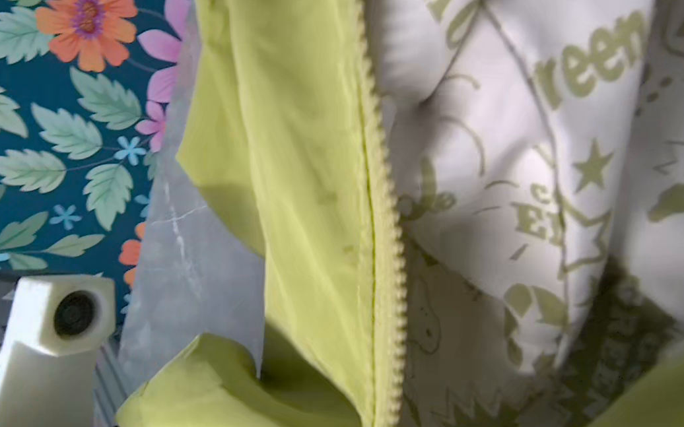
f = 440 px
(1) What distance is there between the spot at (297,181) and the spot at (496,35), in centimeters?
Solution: 6.0 centimeters
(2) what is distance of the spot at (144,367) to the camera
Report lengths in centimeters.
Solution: 50.0 centimeters
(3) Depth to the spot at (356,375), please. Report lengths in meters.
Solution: 0.117 meters
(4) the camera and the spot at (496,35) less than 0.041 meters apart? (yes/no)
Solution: No
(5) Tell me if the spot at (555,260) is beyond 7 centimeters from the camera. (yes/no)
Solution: Yes
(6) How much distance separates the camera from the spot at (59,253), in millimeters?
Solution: 584 millimeters
